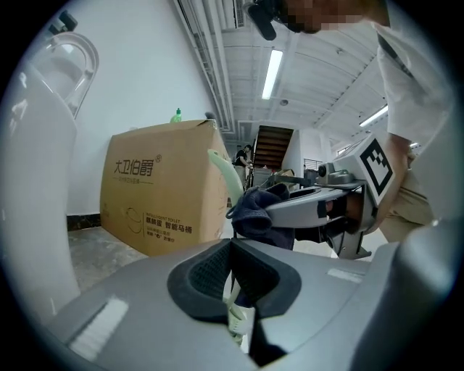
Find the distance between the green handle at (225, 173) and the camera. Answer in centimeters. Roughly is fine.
15cm
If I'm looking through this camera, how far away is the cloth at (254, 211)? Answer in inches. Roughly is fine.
4in
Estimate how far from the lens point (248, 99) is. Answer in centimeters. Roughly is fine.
254cm
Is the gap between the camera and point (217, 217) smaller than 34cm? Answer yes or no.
no
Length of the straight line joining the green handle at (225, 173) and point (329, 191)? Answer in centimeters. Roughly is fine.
13cm
